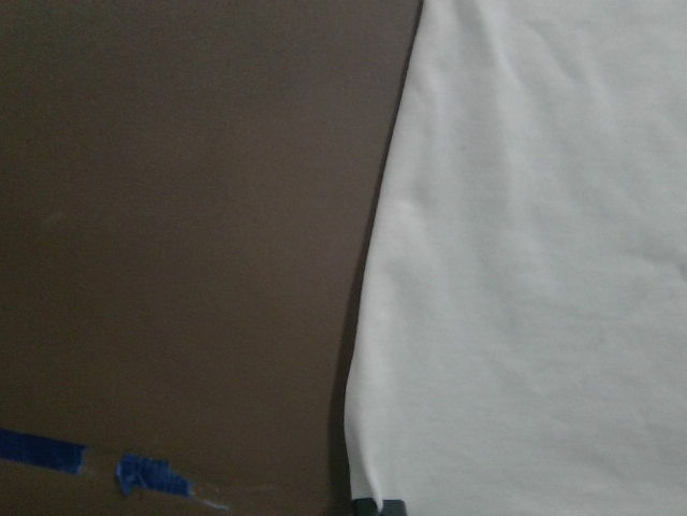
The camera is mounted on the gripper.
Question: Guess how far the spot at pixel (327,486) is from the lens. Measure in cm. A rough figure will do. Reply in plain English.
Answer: The spot at pixel (327,486) lies at roughly 16 centimeters from the camera.

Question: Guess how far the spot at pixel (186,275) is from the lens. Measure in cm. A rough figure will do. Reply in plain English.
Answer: The spot at pixel (186,275) lies at roughly 16 centimeters from the camera.

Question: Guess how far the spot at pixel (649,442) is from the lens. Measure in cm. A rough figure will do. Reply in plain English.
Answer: The spot at pixel (649,442) lies at roughly 16 centimeters from the camera.

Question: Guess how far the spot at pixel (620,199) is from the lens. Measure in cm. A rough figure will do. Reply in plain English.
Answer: The spot at pixel (620,199) lies at roughly 16 centimeters from the camera.

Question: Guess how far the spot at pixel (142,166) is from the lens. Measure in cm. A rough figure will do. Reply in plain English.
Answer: The spot at pixel (142,166) lies at roughly 17 centimeters from the camera.

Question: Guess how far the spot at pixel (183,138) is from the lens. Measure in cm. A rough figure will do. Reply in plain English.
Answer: The spot at pixel (183,138) lies at roughly 17 centimeters from the camera.

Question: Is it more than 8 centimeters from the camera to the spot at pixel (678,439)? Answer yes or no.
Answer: yes

